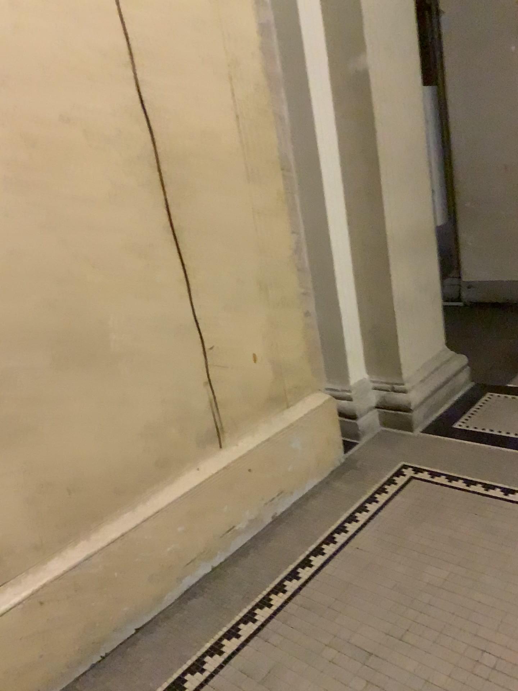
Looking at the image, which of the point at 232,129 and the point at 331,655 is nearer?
the point at 331,655

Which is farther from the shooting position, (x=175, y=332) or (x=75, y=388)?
(x=175, y=332)

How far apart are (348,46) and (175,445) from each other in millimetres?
2012

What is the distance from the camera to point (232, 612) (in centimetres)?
196

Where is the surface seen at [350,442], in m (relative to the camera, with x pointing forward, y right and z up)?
(2.99, 0.48, -0.55)

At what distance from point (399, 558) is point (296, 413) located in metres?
0.76

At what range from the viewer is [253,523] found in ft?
7.86

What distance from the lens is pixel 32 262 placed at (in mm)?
1692

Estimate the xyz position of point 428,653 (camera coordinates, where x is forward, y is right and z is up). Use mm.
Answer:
(1670, 498, -917)

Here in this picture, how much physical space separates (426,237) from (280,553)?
1.96 metres

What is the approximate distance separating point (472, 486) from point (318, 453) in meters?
0.68

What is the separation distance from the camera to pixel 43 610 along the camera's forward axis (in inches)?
68.1

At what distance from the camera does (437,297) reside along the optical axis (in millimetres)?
3457

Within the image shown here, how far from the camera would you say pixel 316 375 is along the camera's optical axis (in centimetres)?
278

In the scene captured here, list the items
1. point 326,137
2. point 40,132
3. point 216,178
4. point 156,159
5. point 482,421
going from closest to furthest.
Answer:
point 40,132 < point 156,159 < point 216,178 < point 326,137 < point 482,421

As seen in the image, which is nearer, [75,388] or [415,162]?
[75,388]

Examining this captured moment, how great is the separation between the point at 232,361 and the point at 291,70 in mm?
1458

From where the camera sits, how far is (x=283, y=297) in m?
2.53

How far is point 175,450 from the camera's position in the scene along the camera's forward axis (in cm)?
215

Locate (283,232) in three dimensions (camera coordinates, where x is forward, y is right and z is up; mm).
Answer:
(2494, 111, 460)

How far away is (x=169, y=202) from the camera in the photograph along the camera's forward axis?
6.76ft

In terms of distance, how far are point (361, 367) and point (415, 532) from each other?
43.4 inches

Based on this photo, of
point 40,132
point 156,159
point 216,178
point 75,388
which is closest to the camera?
point 40,132
